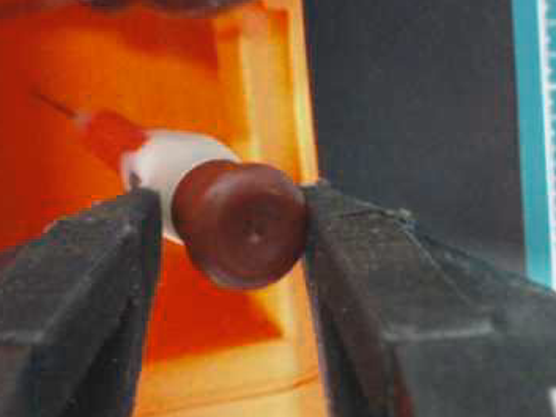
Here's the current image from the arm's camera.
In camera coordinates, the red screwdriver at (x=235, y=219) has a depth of 0.140 m.
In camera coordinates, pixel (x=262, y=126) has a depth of 0.202 m.
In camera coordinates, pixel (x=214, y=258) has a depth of 0.141 m.
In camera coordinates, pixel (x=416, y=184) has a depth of 0.373 m.
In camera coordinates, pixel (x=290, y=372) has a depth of 0.206 m.
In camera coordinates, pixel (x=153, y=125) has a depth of 0.274 m.
